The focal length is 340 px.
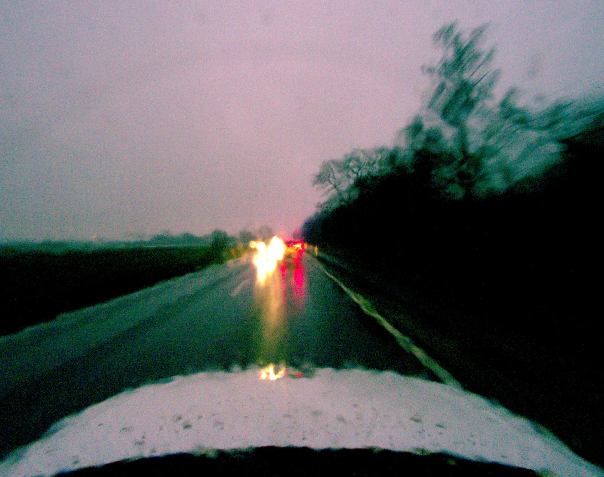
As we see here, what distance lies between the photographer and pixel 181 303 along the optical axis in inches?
332

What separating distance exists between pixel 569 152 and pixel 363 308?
8.44 meters

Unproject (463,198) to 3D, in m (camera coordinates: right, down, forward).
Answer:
(8.50, -2.06, 18.53)

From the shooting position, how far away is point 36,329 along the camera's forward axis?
6.62m

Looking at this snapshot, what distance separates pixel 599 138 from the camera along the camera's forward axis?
1068 centimetres

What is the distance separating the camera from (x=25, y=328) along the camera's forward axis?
6970mm

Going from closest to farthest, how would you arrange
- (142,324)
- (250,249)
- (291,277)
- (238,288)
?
(142,324) < (238,288) < (291,277) < (250,249)

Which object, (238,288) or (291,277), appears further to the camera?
(291,277)

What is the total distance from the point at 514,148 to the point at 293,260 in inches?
556

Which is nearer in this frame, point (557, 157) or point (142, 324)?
point (142, 324)

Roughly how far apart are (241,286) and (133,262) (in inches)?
1536

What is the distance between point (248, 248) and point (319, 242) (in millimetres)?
16201

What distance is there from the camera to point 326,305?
8056 mm

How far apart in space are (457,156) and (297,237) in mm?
10999

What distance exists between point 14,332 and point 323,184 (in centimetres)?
3553

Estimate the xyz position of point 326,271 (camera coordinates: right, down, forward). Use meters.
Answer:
(1.19, 1.56, 16.63)

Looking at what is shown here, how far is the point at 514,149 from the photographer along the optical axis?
17497 mm

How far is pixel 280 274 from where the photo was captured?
78.0 ft

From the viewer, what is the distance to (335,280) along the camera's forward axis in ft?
42.8

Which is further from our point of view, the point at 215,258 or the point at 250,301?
the point at 215,258

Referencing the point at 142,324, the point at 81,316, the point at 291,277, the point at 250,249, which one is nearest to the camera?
the point at 142,324

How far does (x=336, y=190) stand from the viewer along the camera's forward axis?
40.7 metres

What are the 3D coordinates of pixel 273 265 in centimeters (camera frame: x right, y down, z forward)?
(-202, 184, 2392)
